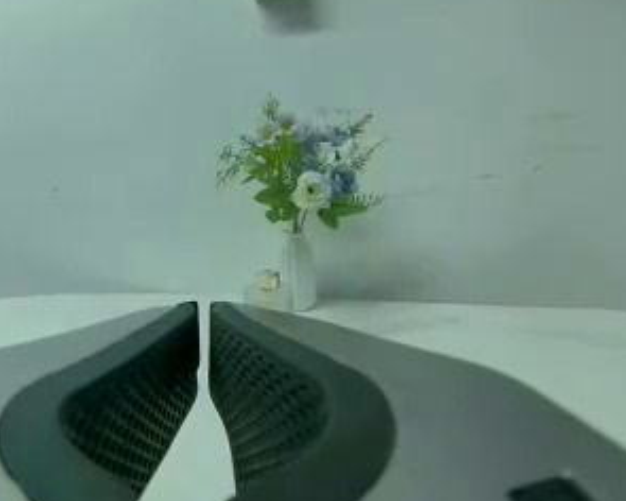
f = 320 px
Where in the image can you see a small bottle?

(268, 287)

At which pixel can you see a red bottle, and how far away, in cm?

No red bottle in this image.

